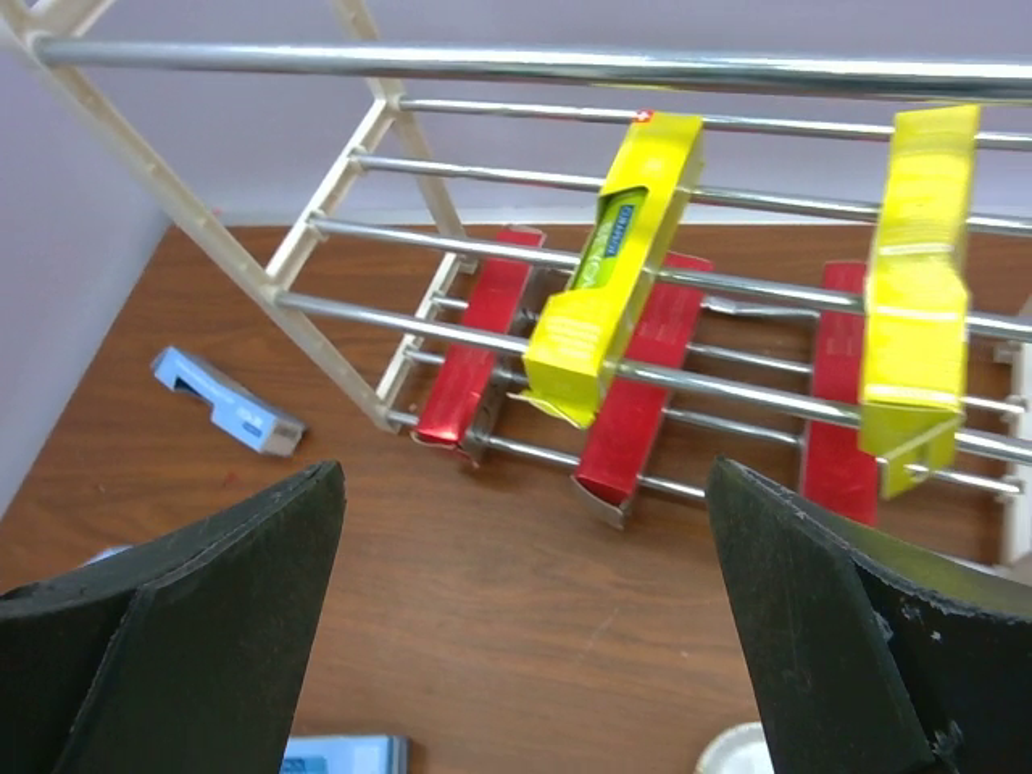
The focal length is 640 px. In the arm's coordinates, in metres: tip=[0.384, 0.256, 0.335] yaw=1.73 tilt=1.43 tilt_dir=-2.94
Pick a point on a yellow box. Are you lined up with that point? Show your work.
Yellow box: at (586, 323)
Spot straight below the gripper: (641, 671)
Error right in the picture ≈ 0.006 m, after correcting for the viewing angle (in raw pixels, the point is left of the landing spot)
Error up in the picture ≈ 0.107 m
Picture right, in the arm's axes = (cos(yaw), sin(yaw)) = (cos(1.73), sin(1.73)) = (-0.159, 0.987)
Picture up, in the arm's axes = (-sin(yaw), cos(yaw)) = (-0.987, -0.159)
Move = error right * picture right + error up * picture up = 0.006 * (-0.159, 0.987) + 0.107 * (-0.987, -0.159) = (-0.107, -0.011) m
Target = tip + move = (0.384, 0.256) + (-0.107, -0.011) = (0.277, 0.245) m
Length of the move = sqrt((-0.107)^2 + (-0.011)^2) = 0.108 m
Lined up (within 0.02 m)? 0.108 >= 0.02, so no
